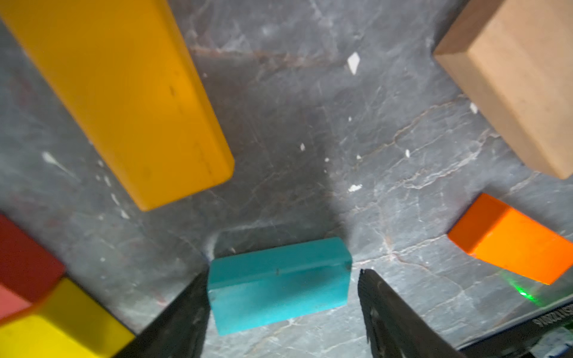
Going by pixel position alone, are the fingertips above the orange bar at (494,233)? Nope.
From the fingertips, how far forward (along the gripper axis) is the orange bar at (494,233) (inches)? Approximately 0.5 inches.
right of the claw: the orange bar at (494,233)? yep
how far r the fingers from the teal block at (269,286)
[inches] Roughly 0.7 inches.
